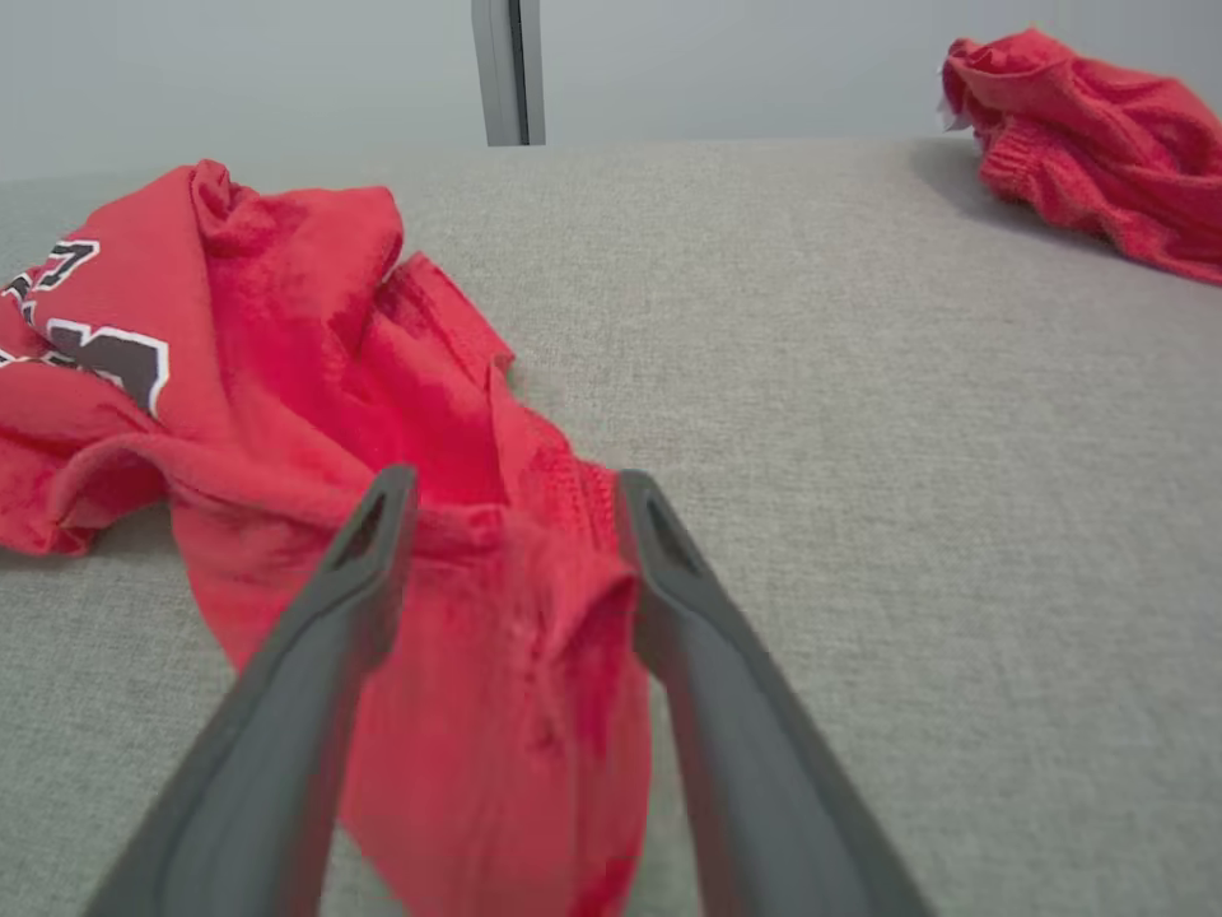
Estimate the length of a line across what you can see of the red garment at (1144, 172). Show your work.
True size ≈ 6.5 cm
Opposite edges: (1118, 247), (1177, 81)
Size in the image = sqrt((1177 - 1118)^2 + (247 - 81)^2) = 176 px
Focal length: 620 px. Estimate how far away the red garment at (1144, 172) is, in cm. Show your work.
Distance = focal length * true size / size in the image = 620 * 6.5 / 176 = 22.9 cm
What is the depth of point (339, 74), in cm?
63.8
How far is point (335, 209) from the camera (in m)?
0.219
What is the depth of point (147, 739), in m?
0.139
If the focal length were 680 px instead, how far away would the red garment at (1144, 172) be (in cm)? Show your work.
Distance = focal length * true size / size in the image = 680 * 6.5 / 176 = 25.1 cm
